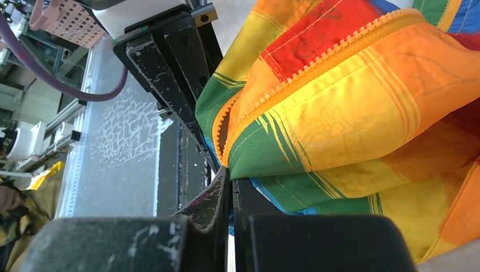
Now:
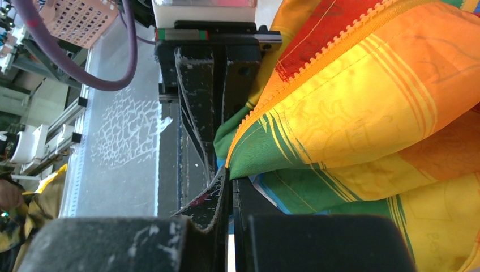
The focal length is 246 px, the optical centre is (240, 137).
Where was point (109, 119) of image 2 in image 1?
[110, 119]
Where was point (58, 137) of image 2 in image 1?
[57, 134]
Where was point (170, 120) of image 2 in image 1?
[171, 121]
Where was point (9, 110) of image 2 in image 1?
[2, 106]
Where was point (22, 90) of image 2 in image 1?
[15, 86]
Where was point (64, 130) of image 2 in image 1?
[63, 127]
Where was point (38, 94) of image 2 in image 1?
[32, 91]
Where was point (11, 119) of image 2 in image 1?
[3, 114]
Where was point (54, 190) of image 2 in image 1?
[50, 187]
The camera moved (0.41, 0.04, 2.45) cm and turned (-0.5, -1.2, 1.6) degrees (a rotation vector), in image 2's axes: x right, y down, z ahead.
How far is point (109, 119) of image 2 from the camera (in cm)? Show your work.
Same point in image 1: (110, 119)
Lens distortion: small
With the camera's turn undone = (110, 119) rotated by (0.5, 1.2, -1.6) degrees = (116, 121)
Shift in x = 116 - 109 = 7 px, too small to triangulate
Depth ≈ 61.0 cm
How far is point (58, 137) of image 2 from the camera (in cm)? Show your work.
Same point in image 1: (57, 134)
Lens distortion: small
With the camera's turn undone = (57, 134) rotated by (0.5, 1.2, -1.6) degrees = (65, 137)
Shift in x = 65 - 58 = 7 px, too small to triangulate
Depth ≈ 78.0 cm
